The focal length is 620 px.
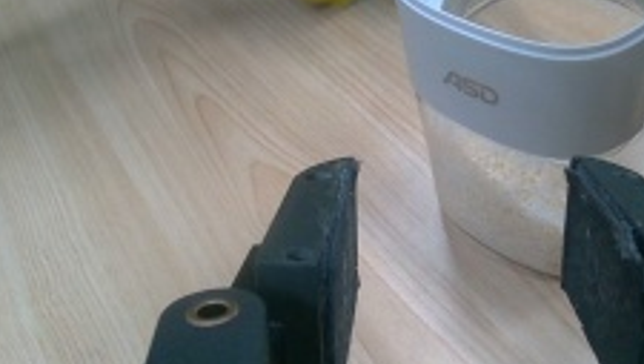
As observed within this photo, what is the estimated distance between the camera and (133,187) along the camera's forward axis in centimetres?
29.3

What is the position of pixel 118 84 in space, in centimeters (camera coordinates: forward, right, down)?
(34.3, -10.4, -5.1)

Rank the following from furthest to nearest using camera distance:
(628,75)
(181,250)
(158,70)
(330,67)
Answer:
(158,70) > (330,67) > (181,250) > (628,75)

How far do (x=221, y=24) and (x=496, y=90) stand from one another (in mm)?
232

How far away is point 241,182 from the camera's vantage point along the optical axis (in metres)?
0.276

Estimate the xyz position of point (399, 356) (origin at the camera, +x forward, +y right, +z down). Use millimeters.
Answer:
(207, 26, 58)

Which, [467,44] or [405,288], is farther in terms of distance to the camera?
[405,288]

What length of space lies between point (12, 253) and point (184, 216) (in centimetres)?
7.8

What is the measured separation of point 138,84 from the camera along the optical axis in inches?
13.32

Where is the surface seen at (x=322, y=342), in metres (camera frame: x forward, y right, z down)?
(0.076, 0.000, 0.019)

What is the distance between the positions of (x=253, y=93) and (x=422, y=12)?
0.542ft

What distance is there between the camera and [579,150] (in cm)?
15.5

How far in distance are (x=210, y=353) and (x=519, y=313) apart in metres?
0.161

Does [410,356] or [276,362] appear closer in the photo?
[276,362]

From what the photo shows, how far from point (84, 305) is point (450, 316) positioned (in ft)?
0.474

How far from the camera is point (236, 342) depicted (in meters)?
0.067

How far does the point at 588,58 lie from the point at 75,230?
0.755 ft

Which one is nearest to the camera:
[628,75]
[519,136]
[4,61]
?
[628,75]

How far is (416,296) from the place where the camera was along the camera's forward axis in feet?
0.718

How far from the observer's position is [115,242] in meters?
0.275

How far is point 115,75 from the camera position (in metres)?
0.348

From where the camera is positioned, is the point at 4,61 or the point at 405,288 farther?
the point at 4,61

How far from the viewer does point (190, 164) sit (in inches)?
11.47
